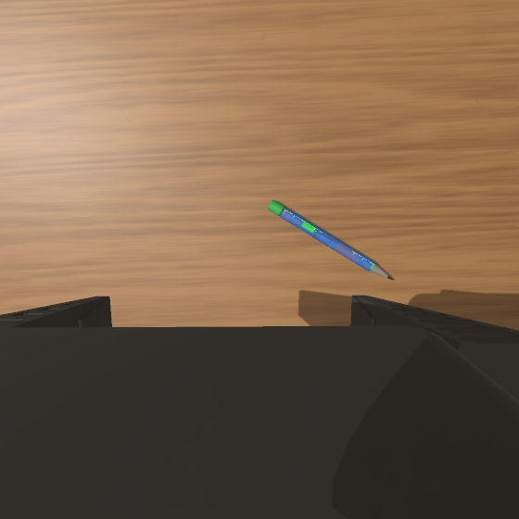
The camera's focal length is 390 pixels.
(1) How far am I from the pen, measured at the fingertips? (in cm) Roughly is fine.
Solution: Approximately 13 cm.
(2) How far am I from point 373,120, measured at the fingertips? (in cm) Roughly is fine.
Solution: Approximately 17 cm.
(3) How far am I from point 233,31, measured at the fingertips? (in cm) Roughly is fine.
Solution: Approximately 19 cm.
